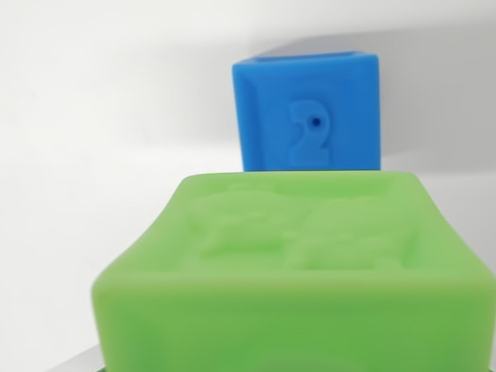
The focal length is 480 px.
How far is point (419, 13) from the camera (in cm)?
21.9
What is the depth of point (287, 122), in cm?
18.4
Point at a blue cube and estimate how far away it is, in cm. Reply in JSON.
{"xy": [307, 109], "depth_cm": 18.1}
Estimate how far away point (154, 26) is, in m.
0.222
